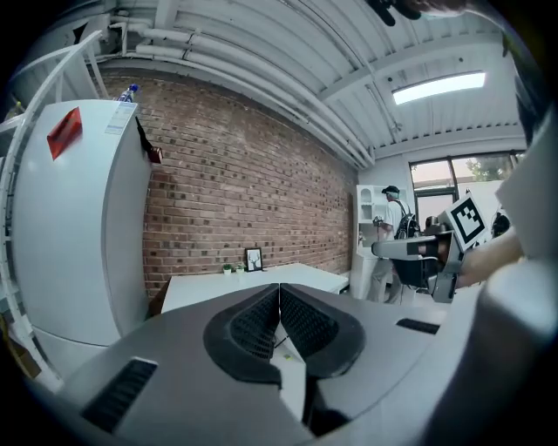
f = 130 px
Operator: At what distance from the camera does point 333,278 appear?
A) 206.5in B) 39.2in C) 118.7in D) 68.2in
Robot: B) 39.2in
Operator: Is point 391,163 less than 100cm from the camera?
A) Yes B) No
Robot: B) No
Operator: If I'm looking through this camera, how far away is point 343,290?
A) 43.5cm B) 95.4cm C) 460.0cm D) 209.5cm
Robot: D) 209.5cm
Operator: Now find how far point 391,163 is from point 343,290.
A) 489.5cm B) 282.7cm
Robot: B) 282.7cm
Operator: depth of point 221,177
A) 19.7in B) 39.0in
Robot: B) 39.0in
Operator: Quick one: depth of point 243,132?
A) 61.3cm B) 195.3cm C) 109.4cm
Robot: C) 109.4cm
